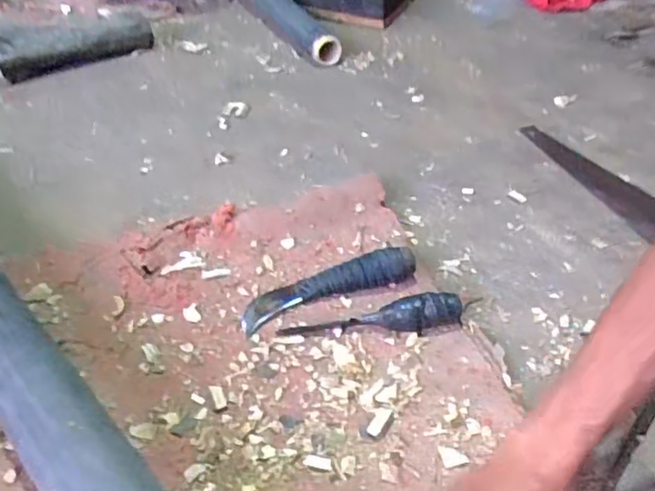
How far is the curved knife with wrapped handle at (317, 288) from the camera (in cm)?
69.2
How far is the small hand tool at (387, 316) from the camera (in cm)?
65.3
